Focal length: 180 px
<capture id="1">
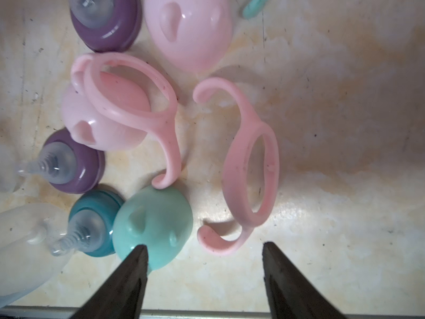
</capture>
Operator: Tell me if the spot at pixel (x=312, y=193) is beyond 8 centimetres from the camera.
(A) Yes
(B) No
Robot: (A)
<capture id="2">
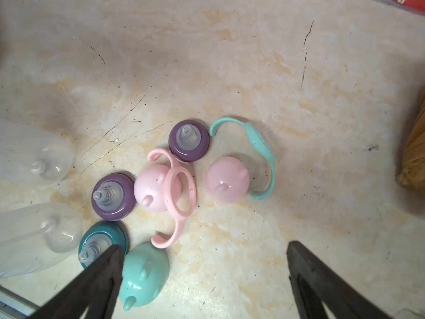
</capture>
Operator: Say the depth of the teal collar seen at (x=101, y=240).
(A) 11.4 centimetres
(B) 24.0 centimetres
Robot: (B)
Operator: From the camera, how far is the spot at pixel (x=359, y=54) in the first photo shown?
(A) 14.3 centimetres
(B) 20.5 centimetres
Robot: (A)
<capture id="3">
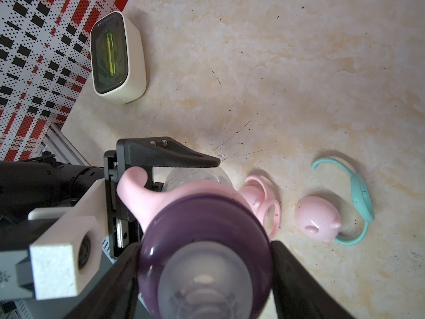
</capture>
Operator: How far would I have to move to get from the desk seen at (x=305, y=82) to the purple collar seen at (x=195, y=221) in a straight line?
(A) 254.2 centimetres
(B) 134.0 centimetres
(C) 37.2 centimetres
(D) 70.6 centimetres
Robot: (C)
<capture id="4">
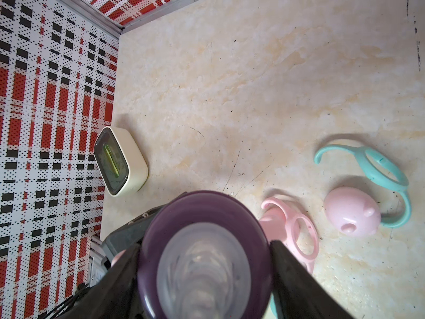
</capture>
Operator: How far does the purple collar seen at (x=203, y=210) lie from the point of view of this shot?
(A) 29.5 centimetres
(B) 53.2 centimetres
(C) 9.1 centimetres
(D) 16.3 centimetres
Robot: (C)
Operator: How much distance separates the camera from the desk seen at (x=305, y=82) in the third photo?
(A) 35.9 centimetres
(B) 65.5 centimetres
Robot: (A)
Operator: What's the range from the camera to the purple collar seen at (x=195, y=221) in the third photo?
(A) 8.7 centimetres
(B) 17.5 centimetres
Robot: (A)
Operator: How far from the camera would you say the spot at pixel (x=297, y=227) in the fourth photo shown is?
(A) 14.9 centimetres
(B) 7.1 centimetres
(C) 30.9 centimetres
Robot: (C)
